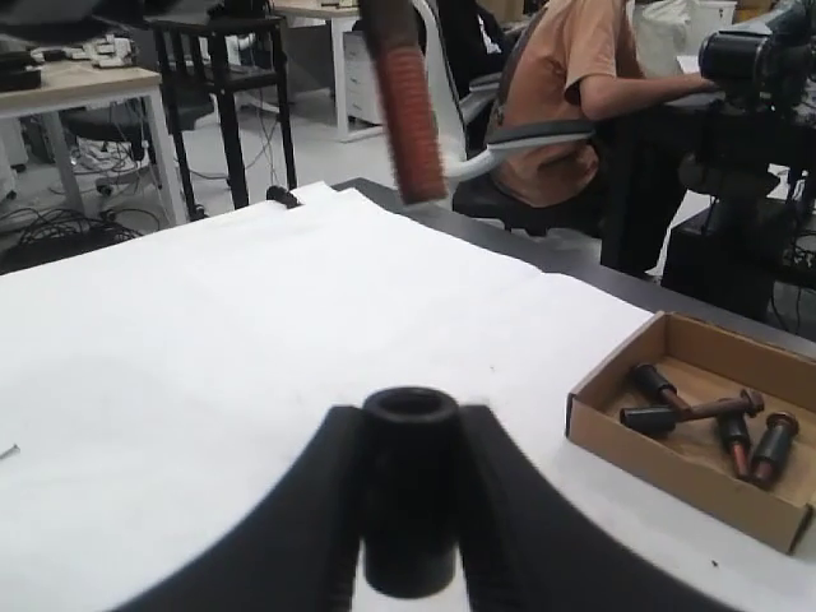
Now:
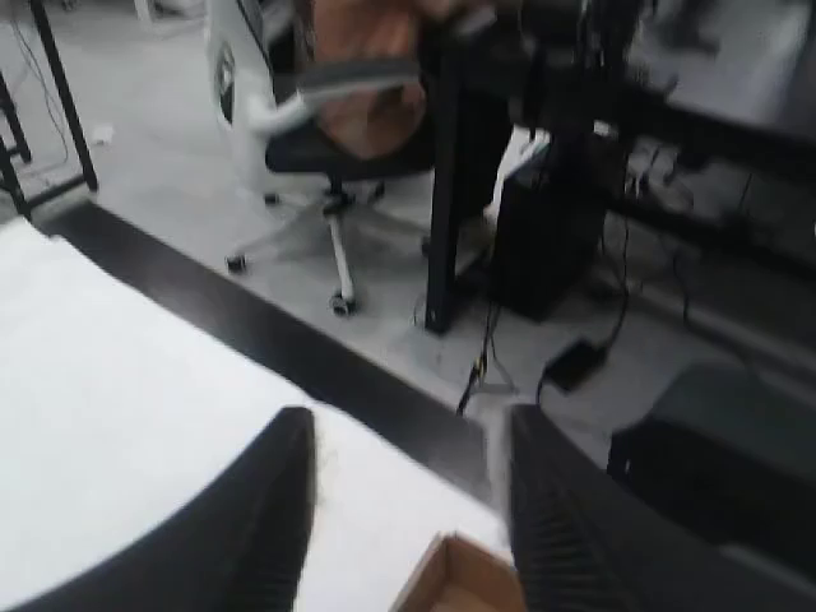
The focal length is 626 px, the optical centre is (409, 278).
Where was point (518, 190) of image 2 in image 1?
[684, 238]
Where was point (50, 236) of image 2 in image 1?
[339, 190]
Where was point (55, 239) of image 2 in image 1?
[344, 191]
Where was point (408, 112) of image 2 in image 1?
[581, 171]
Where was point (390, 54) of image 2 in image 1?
[572, 118]
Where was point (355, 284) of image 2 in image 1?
hidden
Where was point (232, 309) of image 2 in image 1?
[474, 236]
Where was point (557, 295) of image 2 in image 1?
hidden
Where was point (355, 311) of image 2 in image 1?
hidden
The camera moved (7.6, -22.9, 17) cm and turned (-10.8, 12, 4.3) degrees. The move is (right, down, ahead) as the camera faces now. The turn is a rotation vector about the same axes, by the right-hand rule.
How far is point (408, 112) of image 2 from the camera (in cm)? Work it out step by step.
Same point in image 1: (581, 171)
Lens distortion: small
With the camera's turn undone = (581, 171) rotated by (10.8, -12, -4.3) degrees = (438, 41)
Shift in y = 41 − 112 = -71 px
Pixels from centre = 41 − 278 = -237 px
Depth = (focal length × move down − pixels from centre × move ahead) / shift = (626 × (-22.9) − (-237) × 17) / (-71) = (-14335.4 − (-4029)) / (-71) = -10306.4 / (-71) = 145.2 cm
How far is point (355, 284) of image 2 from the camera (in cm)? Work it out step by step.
Same point in image 1: hidden, so can't triangulate
Depth by eye ≈ 170.1 cm
